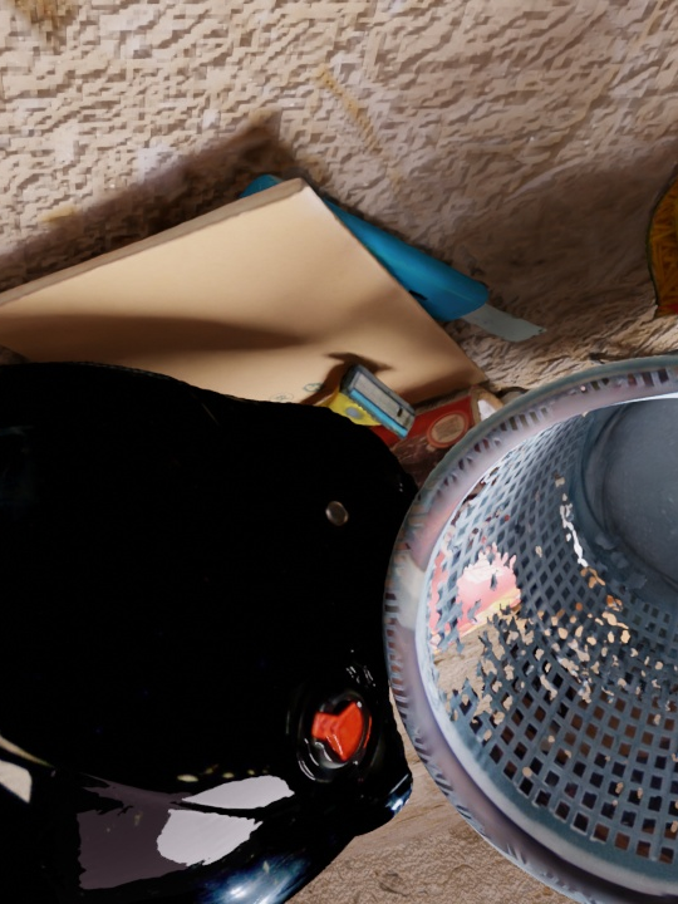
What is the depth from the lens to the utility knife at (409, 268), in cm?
50.3
